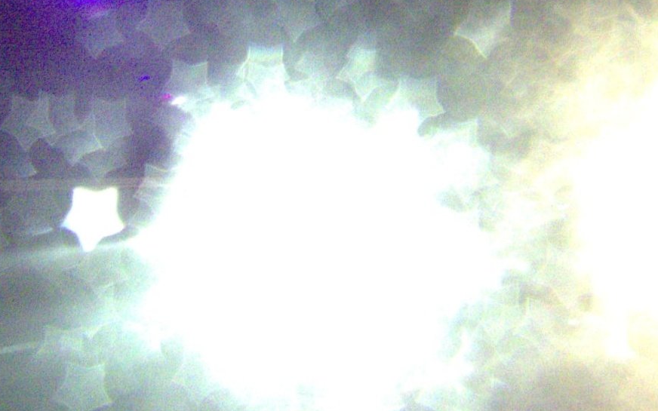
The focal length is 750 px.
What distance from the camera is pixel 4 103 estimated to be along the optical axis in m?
29.7

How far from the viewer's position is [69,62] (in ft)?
91.9

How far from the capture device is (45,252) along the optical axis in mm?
9565

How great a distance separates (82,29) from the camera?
2838 centimetres

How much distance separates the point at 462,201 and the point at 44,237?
8558 mm

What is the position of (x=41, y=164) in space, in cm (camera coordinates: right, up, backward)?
(-1242, 163, -3098)

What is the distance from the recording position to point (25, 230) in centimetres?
1298

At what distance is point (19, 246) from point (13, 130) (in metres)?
22.1

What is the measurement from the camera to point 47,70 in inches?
1029

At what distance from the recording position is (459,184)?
514cm

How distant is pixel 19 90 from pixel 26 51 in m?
2.30

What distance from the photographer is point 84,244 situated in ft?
35.0

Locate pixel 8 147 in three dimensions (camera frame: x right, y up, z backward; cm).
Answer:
(-1361, 230, -3019)

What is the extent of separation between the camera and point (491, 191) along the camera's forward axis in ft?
16.3

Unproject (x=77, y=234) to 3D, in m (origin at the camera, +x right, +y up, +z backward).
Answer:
(-4.23, -0.49, -12.21)
